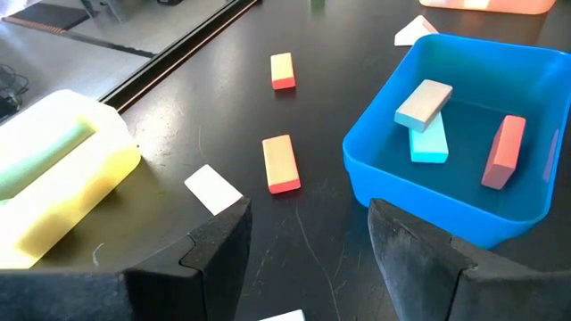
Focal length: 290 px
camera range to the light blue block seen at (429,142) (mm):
258
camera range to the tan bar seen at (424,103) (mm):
269
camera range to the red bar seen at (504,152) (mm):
229
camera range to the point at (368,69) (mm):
375
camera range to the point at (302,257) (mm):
232
